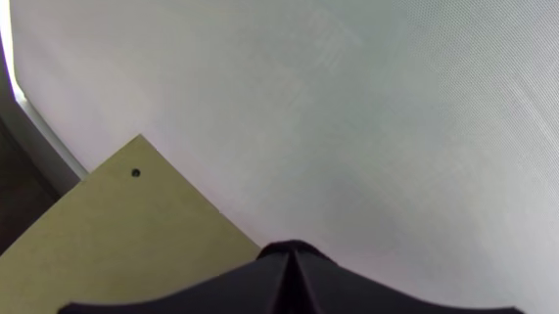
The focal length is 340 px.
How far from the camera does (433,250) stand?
24.8cm

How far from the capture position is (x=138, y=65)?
0.294 m

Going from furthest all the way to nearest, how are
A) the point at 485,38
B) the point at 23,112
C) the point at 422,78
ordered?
the point at 23,112 → the point at 422,78 → the point at 485,38

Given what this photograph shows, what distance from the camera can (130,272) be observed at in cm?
20.6

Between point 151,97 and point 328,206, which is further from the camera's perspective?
point 151,97

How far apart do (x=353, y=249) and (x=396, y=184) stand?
0.313 ft

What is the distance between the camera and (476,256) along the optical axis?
0.228 m

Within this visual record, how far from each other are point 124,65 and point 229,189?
0.546 feet

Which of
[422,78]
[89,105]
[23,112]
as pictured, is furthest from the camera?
[23,112]

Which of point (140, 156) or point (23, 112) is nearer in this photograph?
point (140, 156)

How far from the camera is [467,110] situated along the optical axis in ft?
0.564

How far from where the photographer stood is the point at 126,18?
0.266 metres

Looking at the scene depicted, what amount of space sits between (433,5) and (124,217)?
0.237 m

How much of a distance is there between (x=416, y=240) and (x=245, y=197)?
167mm

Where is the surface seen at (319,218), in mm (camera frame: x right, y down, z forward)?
(36, 55, 295)

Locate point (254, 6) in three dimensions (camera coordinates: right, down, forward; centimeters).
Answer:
(-1.7, -9.7, 20.2)

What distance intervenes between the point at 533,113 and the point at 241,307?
18.4cm

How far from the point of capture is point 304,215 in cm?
30.2

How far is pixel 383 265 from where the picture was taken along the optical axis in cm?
29.0

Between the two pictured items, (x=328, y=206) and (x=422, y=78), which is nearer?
(x=422, y=78)

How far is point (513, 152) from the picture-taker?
0.553ft

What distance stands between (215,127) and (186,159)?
0.245 ft

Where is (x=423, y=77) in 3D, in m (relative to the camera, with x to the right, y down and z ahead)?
(0.081, -0.046, 0.176)
